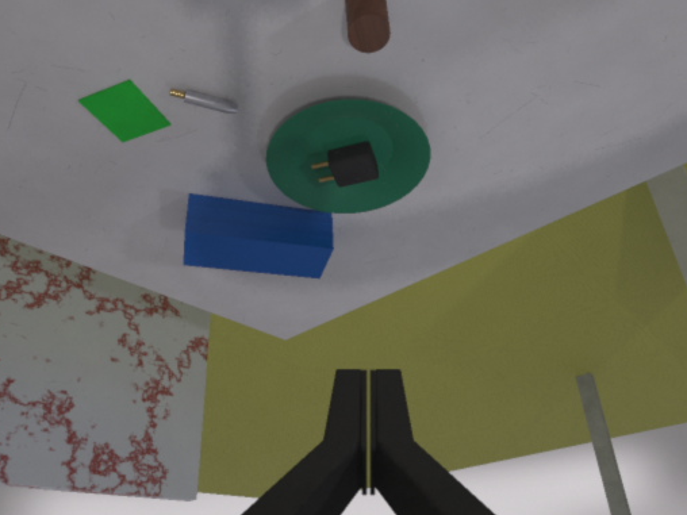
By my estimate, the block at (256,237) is 20.6 in from the camera.
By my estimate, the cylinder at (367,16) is 13.3 in from the camera.
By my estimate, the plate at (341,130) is 18.2 in from the camera.
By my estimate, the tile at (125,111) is 17.0 in from the camera.
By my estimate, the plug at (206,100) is 16.5 in from the camera.
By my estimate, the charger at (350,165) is 18.5 in from the camera.
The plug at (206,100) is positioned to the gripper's left.
